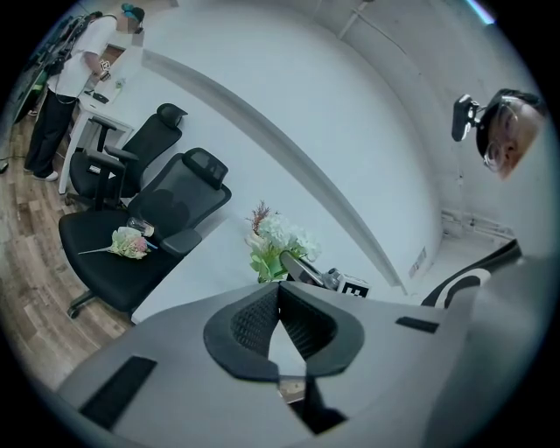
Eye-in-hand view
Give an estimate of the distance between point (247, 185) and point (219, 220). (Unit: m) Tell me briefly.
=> The 3D distance between point (247, 185) and point (219, 220) comes to 0.382 meters.
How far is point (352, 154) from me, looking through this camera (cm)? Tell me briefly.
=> The distance from the camera to point (352, 154) is 97.5 centimeters.
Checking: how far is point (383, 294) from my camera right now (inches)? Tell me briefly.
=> Along the camera's viewing axis, point (383, 294) is 68.9 inches out.
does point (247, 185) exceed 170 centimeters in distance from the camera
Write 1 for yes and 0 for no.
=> 0
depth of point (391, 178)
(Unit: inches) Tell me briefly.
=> The z-distance from the camera to point (391, 178) is 43.4 inches.
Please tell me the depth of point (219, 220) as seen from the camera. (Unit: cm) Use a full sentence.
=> Seen from the camera, point (219, 220) lies at a depth of 105.5 centimeters.
